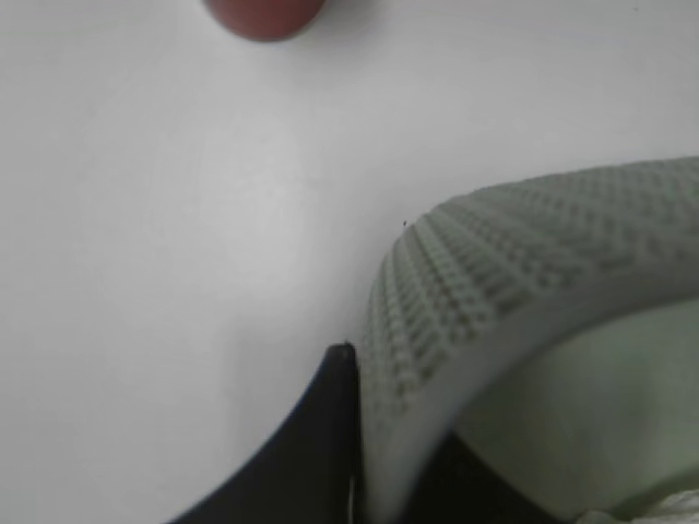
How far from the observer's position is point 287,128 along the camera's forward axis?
0.795 feet

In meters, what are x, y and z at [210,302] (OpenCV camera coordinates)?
(-0.063, 0.027, 0.245)

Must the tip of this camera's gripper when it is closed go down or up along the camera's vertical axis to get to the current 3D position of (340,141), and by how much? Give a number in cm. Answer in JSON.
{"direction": "up", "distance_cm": 7.8}

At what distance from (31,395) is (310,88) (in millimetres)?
186

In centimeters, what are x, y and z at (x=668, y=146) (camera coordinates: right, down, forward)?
(14.7, -4.5, 25.0)

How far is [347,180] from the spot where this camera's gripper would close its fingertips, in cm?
13.9

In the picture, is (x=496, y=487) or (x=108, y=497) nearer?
(x=496, y=487)

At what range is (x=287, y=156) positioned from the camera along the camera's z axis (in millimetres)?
243

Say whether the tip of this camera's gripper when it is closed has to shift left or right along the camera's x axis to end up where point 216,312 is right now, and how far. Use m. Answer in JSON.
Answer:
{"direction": "left", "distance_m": 0.063}

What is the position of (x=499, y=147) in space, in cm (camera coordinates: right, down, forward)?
(6.9, -4.4, 24.7)

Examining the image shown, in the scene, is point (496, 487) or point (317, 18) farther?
point (317, 18)

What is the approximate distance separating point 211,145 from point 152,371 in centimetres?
10.6

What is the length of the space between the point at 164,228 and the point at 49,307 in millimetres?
61

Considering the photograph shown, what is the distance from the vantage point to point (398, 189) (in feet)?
0.808

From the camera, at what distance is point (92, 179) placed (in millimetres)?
239

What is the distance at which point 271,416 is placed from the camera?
0.818ft

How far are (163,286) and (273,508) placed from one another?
196 mm

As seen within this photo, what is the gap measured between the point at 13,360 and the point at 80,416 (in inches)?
1.51

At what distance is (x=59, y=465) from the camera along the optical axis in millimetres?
246

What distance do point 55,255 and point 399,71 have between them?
17.4 centimetres

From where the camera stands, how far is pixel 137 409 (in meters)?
0.246

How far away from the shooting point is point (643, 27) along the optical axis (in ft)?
0.807

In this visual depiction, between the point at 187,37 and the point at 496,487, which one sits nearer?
the point at 496,487

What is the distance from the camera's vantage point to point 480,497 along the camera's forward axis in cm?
6.6

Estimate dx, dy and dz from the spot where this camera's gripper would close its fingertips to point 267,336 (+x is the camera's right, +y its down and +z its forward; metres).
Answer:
(-0.040, 0.011, 0.127)
